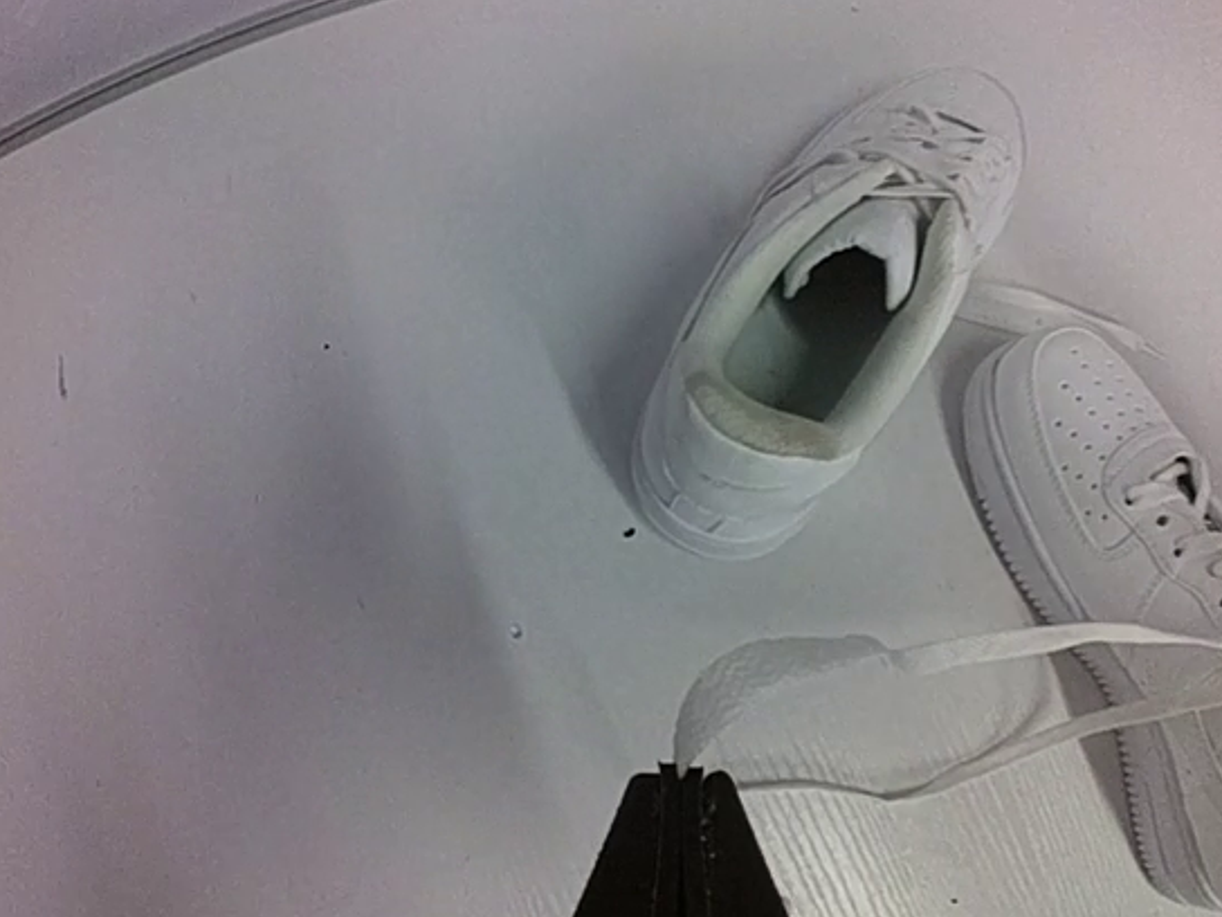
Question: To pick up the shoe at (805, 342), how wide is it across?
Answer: 2.9 in

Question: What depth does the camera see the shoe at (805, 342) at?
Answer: 9.8 in

